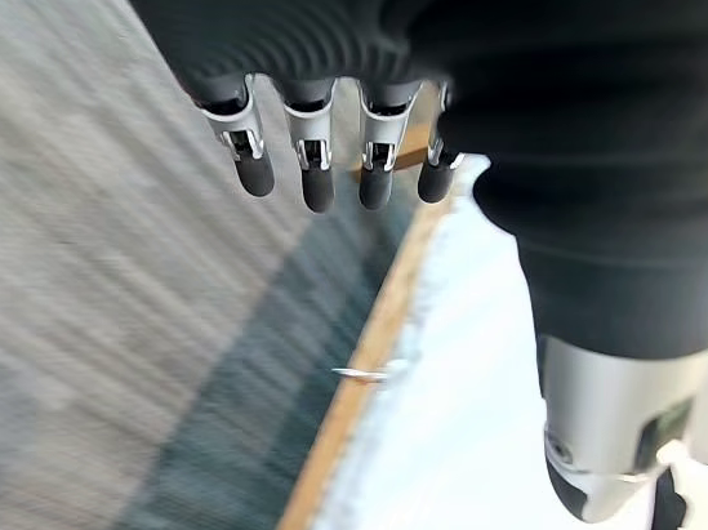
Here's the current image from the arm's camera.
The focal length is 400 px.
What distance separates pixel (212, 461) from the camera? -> 65 cm
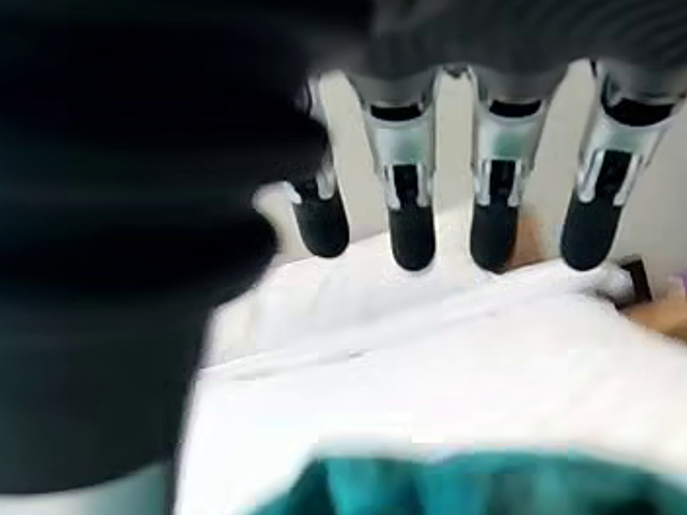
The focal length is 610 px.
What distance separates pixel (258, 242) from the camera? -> 8 cm
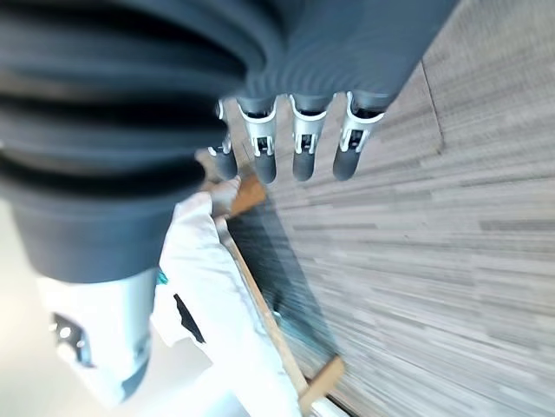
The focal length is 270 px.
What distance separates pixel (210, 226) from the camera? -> 113 cm
